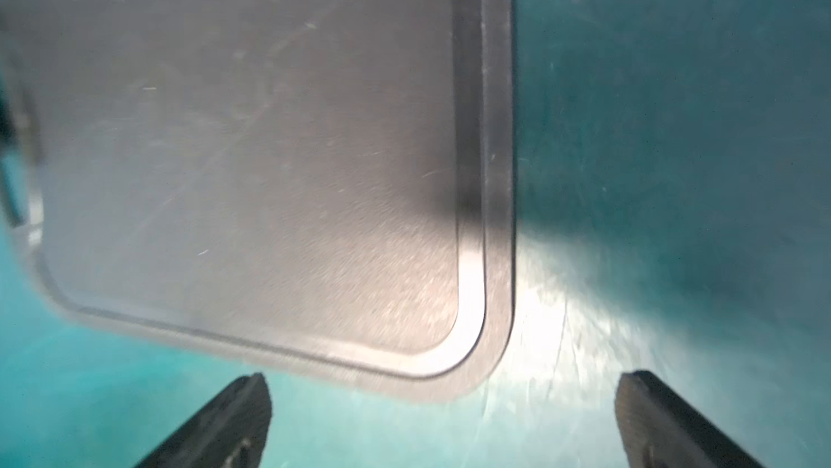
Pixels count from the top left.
Input: Which way should you move, and how far in each direction, so you point directly at the board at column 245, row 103?
Output: 88 mm to the left and 48 mm up
Input: Approach-axis distance from fingertips to the board, please.
Output: 101 mm
